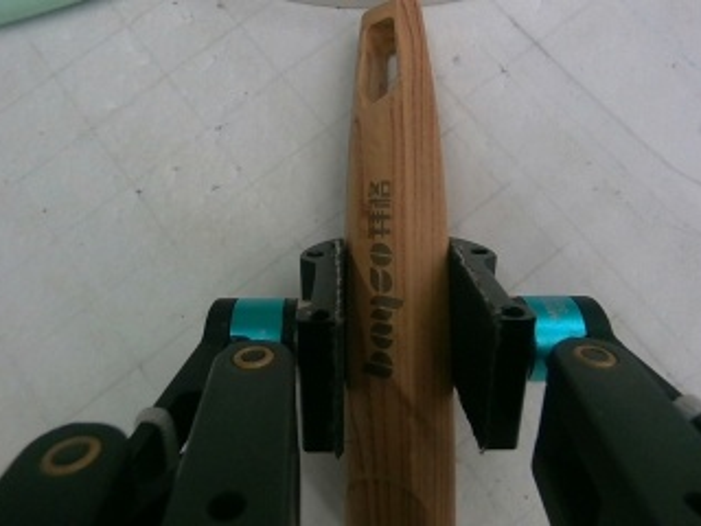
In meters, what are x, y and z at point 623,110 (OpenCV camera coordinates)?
(0.068, -0.038, 0.118)

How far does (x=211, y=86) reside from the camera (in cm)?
12.3

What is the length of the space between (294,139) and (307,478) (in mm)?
81

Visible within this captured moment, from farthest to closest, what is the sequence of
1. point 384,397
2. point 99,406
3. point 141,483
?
point 99,406 > point 384,397 > point 141,483

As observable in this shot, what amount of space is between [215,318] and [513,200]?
2.97 inches

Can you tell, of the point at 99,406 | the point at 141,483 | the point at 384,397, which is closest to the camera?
the point at 141,483

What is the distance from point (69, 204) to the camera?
4.66 inches

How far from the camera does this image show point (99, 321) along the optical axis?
11.3 centimetres

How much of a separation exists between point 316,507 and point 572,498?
0.06 m

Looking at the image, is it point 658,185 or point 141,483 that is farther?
point 658,185

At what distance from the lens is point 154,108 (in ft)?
0.40

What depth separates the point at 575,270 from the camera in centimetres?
11.2

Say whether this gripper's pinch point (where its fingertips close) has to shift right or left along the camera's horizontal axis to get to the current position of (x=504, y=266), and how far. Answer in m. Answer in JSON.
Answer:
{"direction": "right", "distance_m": 0.029}

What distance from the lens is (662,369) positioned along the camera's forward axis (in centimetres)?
10.8

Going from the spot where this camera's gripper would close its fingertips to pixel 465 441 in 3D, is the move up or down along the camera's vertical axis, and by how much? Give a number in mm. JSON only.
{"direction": "down", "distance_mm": 32}

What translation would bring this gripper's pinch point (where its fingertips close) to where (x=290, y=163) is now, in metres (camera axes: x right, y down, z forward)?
(-0.023, -0.033, 0.006)

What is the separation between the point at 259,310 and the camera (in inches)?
3.17

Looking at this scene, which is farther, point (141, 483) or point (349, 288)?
point (349, 288)

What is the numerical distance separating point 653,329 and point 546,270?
2.7 centimetres

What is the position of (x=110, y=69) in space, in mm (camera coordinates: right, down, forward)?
(-64, -52, 125)

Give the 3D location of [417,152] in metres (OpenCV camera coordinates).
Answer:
(0.012, -0.020, 0.086)

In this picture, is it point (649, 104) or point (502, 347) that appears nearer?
point (502, 347)

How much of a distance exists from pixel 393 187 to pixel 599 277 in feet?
0.20

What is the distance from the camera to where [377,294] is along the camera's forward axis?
81 millimetres

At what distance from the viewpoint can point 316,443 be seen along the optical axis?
7.5 cm

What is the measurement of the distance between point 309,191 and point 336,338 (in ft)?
0.18

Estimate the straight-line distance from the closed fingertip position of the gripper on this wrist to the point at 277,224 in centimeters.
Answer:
3.1
